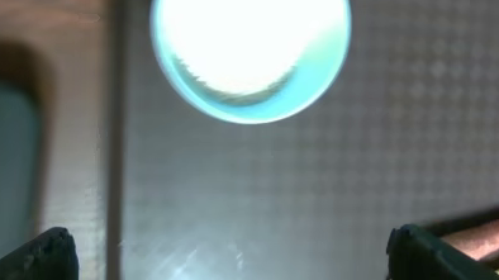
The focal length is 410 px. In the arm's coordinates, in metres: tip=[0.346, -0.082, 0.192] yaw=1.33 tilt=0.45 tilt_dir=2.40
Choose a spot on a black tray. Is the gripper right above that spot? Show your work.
Black tray: pixel (445, 133)
Where the gripper would land: (163, 133)
Offset right in the image ≈ 0.229 m
Offset up in the image ≈ -0.005 m
Image right, in the arm's axes = (cos(yaw), sin(yaw)) = (cos(1.33), sin(1.33)) = (0.238, 0.971)
Image up, in the arm's axes = (-sin(yaw), cos(yaw)) = (-0.971, 0.238)
Move = offset right × image right + offset up × image up = 0.229 × (0.238, 0.971) + (-0.005) × (-0.971, 0.238) = (0.059, 0.221) m
Goal = tip + move = (0.346, -0.082) + (0.059, 0.221) = (0.405, 0.139) m
Length of the move = √(0.059² + 0.221²) = 0.229 m
Lined up (within 0.02 m)? 0.229 ≥ 0.02, so no
